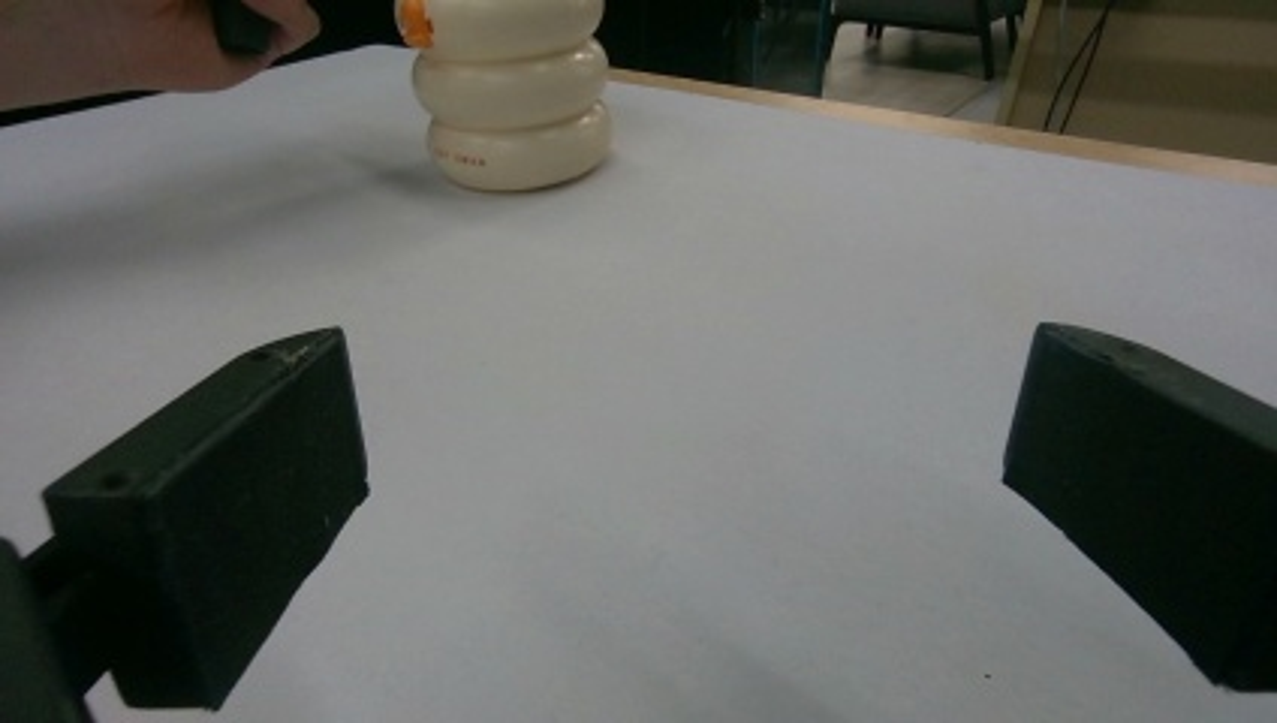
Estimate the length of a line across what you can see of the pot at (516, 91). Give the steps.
Real size ≈ 9.0 cm
Opposite edges: (420, 96), (600, 96)
Apparent size = 600 - 420 = 180 px
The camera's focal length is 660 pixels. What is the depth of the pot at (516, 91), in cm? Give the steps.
Distance from the camera = focal length · real size / apparent size = 660 · 9.0 / 180 = 33.0 cm
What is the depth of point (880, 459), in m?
0.182
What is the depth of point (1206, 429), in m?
0.065
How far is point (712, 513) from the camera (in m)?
0.170
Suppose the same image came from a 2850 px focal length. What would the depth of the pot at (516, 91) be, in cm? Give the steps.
Distance from the camera = focal length · real size / apparent size = 2850 · 9.0 / 180 = 142.5 cm
